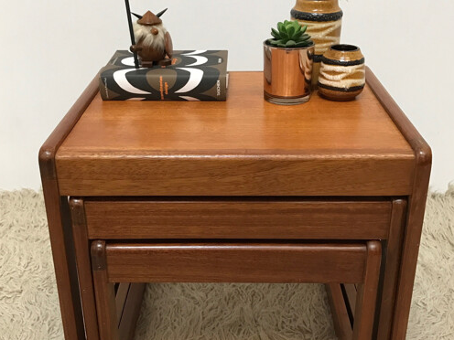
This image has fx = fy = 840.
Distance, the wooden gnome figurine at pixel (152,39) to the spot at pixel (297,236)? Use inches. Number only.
15.8

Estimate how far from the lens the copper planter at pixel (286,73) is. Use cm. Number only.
131.0

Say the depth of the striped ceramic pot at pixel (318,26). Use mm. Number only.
1359

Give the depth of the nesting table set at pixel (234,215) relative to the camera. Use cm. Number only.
119.7

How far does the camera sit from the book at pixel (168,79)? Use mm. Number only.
1332

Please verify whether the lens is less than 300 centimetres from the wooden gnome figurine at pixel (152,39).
yep

